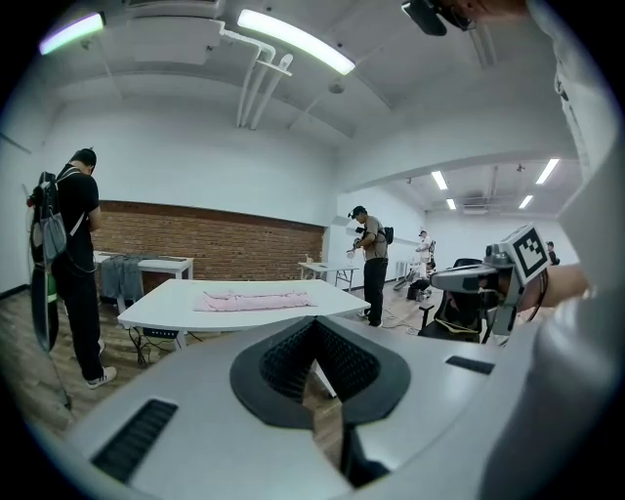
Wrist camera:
I want to know how far the brick wall at (194, 239) is from the standing person at (374, 259). Give it in m.
Answer: Roughly 2.41 metres.
Where along the depth axis is the standing person at (374, 259), counting from the camera (m)?
Answer: Approximately 1.82 metres.
What distance is the brick wall at (194, 239) from the camera at (m)?
Answer: Its depth is about 1.66 metres.
What's the distance to pixel (308, 125) from the camera position (m)?
Answer: Looks like 2.09 metres.
Tell me the distance between the camera and pixel (393, 265). Give it in m.
Answer: That's 3.68 metres.
Which one is deeper in the image, pixel (325, 270) or pixel (298, 171)?
Answer: Pixel (298, 171) is further away.
Depth of pixel (299, 190) minus depth of pixel (215, 194) (m)?
Answer: It's 0.65 metres farther away.
